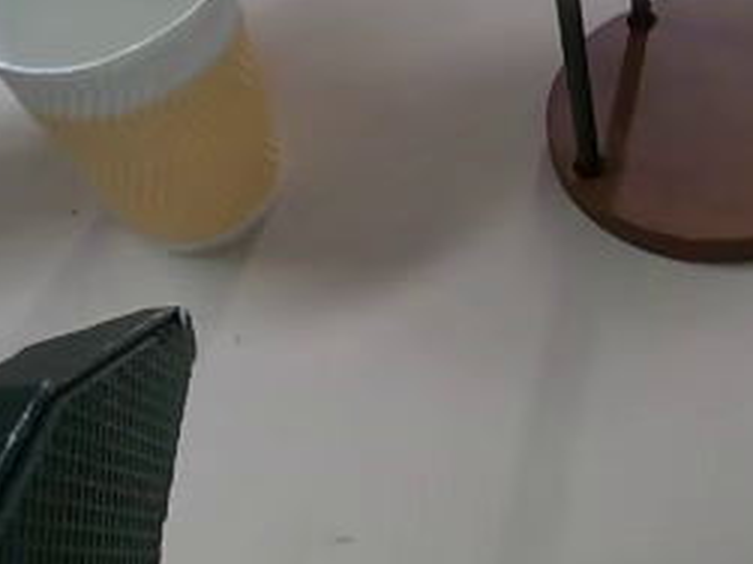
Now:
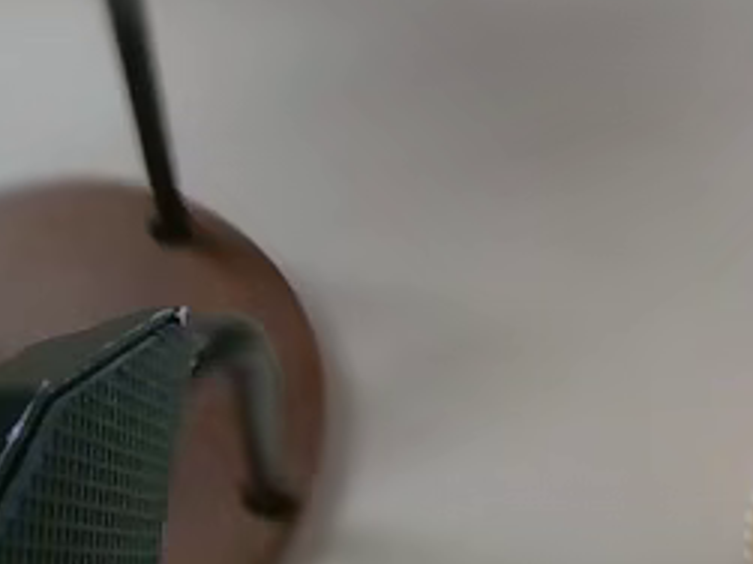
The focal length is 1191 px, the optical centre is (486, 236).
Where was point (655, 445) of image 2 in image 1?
out of view
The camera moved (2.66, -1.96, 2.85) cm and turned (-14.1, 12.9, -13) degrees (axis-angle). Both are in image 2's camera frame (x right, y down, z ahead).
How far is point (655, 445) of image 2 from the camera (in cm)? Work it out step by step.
Same point in image 1: out of view, so can't triangulate
Estimated depth ≈ 27.4 cm
